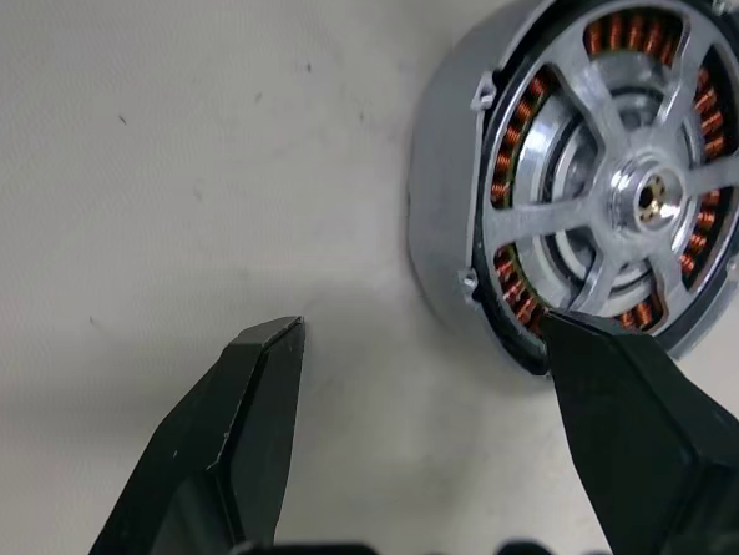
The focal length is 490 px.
Need depth of pixel <522, 221> from the camera. Round it. Spell it out. Ten centimetres.
how far away is pixel <679, 258> from the camera in this shot
Round it. Spell it out. Thirteen centimetres.
how far past pixel <727, 443> is pixel <526, 131>, depth-wise
Round it. Spell it out. Four centimetres.
how far is pixel <727, 443> from pixel <359, 405> in real life
Round it. Spell it out. Seven centimetres.
What's the spatial distance between pixel <526, 131> and pixel <313, 368>? Round it. Spell it out. Seven centimetres.
how far away is pixel <359, 405> from the camera in this shot
Round it. Spell it out. Twelve centimetres.
